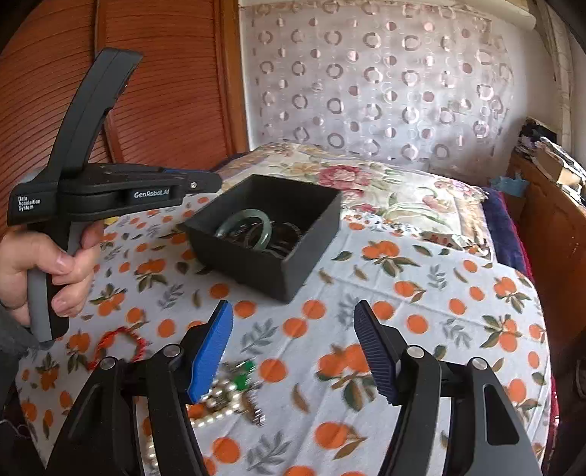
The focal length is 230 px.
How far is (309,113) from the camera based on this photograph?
6.216ft

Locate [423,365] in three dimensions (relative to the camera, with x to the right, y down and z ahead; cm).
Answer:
(4.4, 4.2, 6.1)

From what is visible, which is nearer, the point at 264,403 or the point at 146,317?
the point at 264,403

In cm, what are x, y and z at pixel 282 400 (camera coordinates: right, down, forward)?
(-0.7, 11.5, 13.7)

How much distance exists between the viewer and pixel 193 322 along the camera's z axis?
19.3 centimetres

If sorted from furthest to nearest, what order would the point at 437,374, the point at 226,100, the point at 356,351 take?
the point at 226,100
the point at 356,351
the point at 437,374

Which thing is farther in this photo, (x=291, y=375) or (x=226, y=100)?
(x=226, y=100)

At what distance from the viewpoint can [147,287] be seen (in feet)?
0.747

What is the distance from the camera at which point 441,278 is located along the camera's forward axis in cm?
21.5

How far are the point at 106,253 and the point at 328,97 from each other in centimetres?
200.2

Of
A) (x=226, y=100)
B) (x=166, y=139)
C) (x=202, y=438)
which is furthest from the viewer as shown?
(x=226, y=100)

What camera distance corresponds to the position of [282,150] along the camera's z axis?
1.327 metres

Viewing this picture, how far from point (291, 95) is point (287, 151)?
3.106 ft

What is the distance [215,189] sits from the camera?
207mm

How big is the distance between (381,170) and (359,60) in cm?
112.4

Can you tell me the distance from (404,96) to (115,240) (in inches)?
79.14

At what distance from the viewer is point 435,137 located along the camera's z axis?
1536 mm

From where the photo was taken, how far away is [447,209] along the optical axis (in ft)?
2.723

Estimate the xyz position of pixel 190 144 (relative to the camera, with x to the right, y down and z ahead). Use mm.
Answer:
(-511, -470, 1025)

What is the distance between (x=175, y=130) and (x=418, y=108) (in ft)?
5.695

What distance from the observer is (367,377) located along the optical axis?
0.146 m

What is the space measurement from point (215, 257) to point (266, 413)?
151mm

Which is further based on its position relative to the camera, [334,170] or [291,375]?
[334,170]
